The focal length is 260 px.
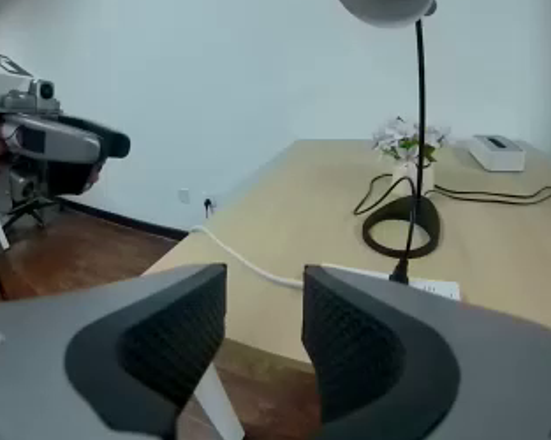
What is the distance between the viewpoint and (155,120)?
140.2 centimetres

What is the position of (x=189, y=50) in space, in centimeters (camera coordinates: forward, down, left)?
(111.6, -84.5, 44.6)

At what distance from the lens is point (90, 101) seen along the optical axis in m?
1.498

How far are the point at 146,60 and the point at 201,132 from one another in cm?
54.8

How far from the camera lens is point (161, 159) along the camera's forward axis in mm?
1532

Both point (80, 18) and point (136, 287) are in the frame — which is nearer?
point (136, 287)

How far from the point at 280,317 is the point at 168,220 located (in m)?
1.593

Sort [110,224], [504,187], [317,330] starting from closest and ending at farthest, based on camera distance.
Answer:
[317,330] < [504,187] < [110,224]

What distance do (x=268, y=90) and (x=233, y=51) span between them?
260mm

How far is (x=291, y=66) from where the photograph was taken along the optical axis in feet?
3.338

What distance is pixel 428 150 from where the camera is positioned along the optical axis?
52.2cm

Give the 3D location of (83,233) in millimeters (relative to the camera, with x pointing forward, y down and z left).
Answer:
(1980, 196, 1589)

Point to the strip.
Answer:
(437, 289)

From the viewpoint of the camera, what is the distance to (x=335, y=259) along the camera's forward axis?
47.1 centimetres

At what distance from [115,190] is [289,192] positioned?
5.558 feet

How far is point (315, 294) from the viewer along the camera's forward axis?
10.8 cm

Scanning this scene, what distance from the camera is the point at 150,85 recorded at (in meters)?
1.292

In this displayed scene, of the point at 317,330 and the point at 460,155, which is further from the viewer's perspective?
the point at 460,155
